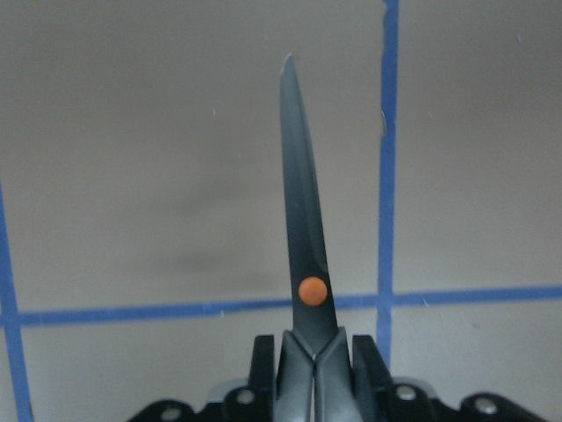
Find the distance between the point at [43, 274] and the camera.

25.8 cm

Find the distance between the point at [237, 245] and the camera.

26.1 cm

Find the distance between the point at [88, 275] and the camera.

25.9 cm

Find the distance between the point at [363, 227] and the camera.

26.4 cm

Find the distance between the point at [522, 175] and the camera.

26.5 cm

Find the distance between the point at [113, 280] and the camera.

26.1 cm

